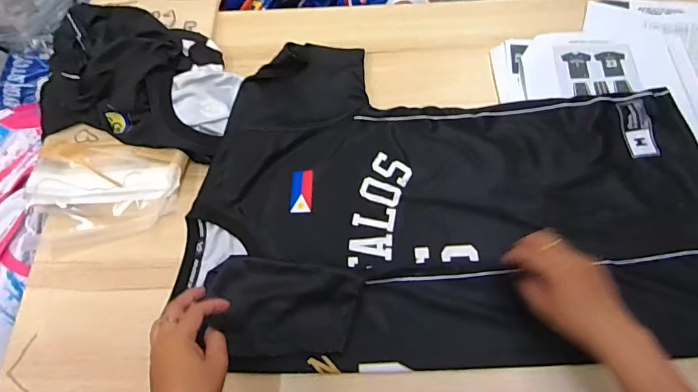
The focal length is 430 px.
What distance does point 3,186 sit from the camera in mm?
733

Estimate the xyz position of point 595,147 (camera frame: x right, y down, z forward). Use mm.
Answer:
(330, -64, 546)

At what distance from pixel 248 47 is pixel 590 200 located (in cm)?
56.0

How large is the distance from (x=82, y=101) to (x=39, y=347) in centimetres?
33.6

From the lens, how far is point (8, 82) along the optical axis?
1.529 metres

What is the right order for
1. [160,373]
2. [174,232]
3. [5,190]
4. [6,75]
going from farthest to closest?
[6,75], [5,190], [174,232], [160,373]

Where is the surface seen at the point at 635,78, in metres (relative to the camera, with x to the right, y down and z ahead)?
(0.416, -0.170, 0.587)

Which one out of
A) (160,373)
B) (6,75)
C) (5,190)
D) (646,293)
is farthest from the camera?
(6,75)

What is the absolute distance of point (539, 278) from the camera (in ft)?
1.440

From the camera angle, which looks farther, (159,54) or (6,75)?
(6,75)

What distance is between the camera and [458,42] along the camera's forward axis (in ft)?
2.159

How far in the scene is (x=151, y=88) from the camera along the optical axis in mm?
609

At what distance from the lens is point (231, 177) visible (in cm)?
59.4

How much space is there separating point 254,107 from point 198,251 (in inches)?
8.40

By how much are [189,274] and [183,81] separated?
27.7 cm

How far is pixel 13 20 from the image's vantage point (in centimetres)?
157.8

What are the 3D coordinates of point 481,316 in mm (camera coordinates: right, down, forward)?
(156, 142, 494)

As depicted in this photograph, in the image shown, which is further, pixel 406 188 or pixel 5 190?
pixel 5 190

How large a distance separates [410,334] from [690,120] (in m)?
0.476

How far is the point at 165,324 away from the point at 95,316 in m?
0.179

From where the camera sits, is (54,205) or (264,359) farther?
(54,205)

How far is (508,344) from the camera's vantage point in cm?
48.0

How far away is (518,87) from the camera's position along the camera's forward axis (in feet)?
1.976
